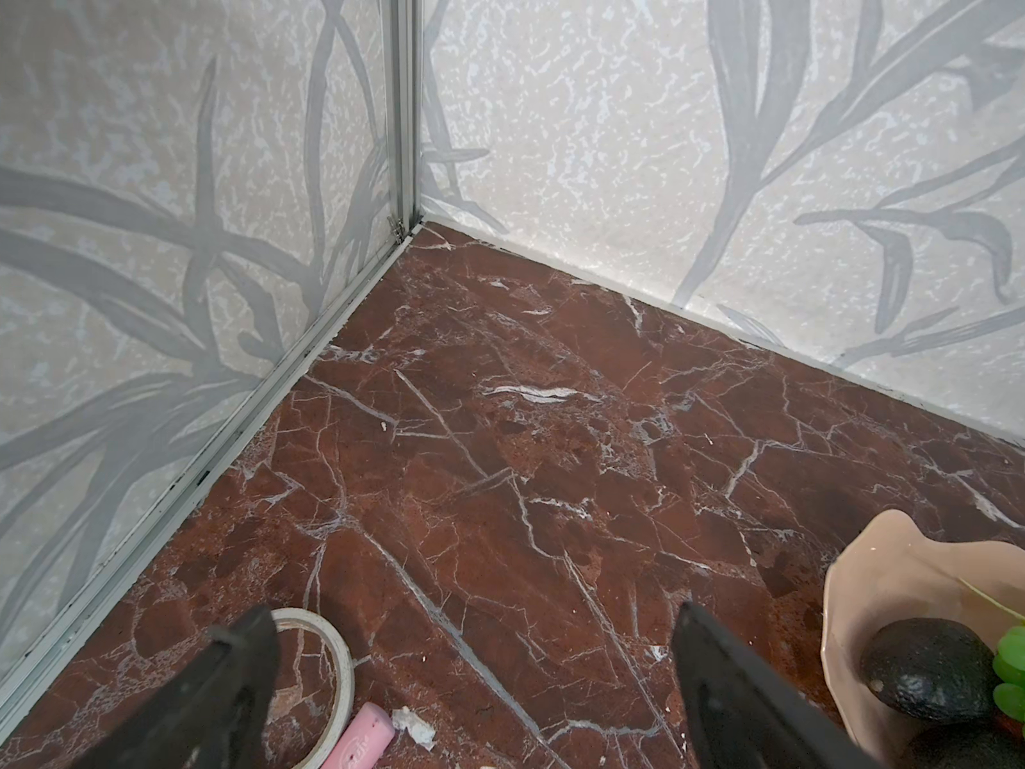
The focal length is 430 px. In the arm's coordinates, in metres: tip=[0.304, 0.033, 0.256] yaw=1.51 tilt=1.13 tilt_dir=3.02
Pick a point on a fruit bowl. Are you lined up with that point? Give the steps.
Fruit bowl: at (893, 578)
Spot straight below the gripper: (423, 705)
Offset right in the image: about 0.368 m
Offset up in the image: about 0.075 m
Image right, in the arm's axes = (cos(yaw), sin(yaw)) = (cos(1.51), sin(1.51)) = (0.061, 0.998)
Image up, in the arm's axes = (-sin(yaw), cos(yaw)) = (-0.998, 0.061)
Move = offset right * image right + offset up * image up = 0.368 * (0.061, 0.998) + 0.075 * (-0.998, 0.061) = (-0.052, 0.372) m
New position = tip + move = (0.304, 0.033) + (-0.052, 0.372) = (0.252, 0.405) m
Distance to move = sqrt((-0.052)^2 + 0.372^2) = 0.376 m
Lined up (within 0.02 m)? 0.376 >= 0.02, so no
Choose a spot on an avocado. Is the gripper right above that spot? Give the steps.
Avocado: at (927, 663)
Spot straight below the gripper: (423, 705)
Offset right in the image: about 0.334 m
Offset up in the image: about 0.017 m
Image right, in the arm's axes = (cos(yaw), sin(yaw)) = (cos(1.51), sin(1.51)) = (0.061, 0.998)
Image up, in the arm's axes = (-sin(yaw), cos(yaw)) = (-0.998, 0.061)
Move = offset right * image right + offset up * image up = 0.334 * (0.061, 0.998) + 0.017 * (-0.998, 0.061) = (0.003, 0.334) m
New position = tip + move = (0.304, 0.033) + (0.003, 0.334) = (0.307, 0.367) m
Distance to move = sqrt(0.003^2 + 0.334^2) = 0.334 m
Lined up (within 0.02 m)? 0.334 >= 0.02, so no
